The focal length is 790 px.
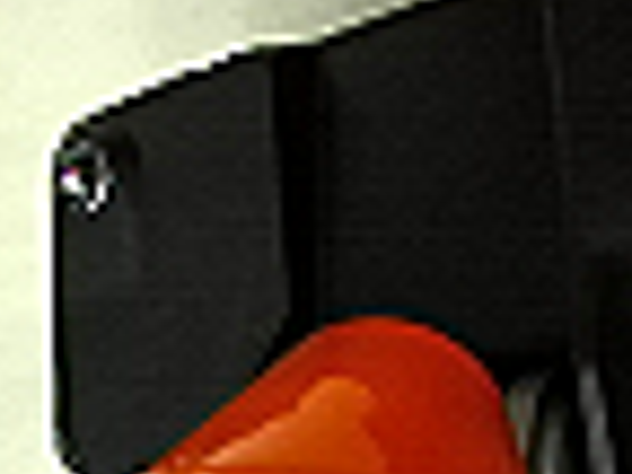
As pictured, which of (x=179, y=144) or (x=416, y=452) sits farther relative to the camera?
(x=179, y=144)

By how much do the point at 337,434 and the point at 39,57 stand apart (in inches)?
40.68

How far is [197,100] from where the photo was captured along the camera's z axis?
584mm

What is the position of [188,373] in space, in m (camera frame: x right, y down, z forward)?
(-0.086, 0.094, 0.559)

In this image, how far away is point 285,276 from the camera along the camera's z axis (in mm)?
519

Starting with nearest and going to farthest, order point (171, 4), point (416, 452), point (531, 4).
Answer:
point (416, 452), point (531, 4), point (171, 4)

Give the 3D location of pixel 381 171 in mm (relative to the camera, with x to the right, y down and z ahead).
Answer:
(45, -44, 531)

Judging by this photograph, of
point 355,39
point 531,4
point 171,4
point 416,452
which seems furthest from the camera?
point 171,4

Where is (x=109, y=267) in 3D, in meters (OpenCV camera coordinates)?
(-0.153, 0.024, 0.618)

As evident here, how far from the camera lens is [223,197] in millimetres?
560

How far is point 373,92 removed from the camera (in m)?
0.548

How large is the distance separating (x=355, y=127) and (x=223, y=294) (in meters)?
0.145

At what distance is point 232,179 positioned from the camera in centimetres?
55.6

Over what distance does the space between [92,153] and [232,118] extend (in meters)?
0.126

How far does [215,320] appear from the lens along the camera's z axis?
550 mm

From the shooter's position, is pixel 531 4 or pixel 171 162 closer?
pixel 531 4

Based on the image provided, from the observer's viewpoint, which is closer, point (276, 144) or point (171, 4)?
point (276, 144)

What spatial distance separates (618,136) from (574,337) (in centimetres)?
10.7

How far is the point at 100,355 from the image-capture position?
2.019 feet

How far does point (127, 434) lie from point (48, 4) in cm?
67.5

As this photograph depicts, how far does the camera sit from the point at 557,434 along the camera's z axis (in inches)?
13.22

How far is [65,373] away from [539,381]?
16.34 inches

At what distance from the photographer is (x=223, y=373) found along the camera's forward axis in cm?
53.9
